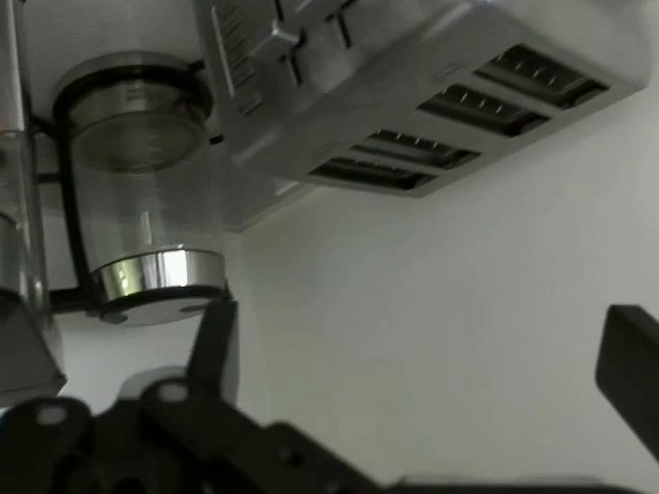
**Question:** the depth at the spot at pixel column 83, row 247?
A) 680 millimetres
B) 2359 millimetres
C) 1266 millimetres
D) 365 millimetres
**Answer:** A) 680 millimetres

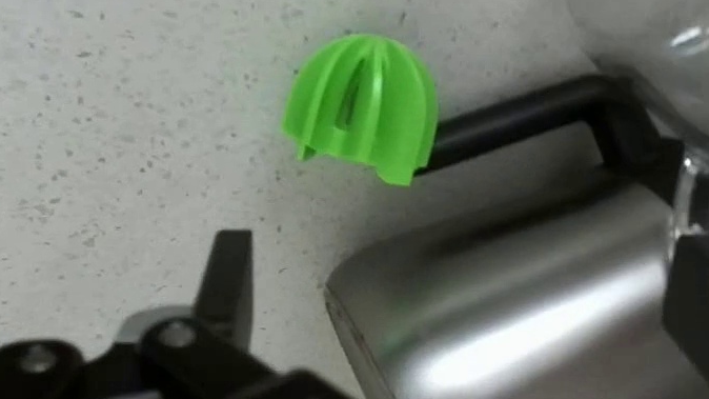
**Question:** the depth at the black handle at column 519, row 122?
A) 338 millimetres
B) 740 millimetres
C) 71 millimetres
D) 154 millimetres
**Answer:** A) 338 millimetres

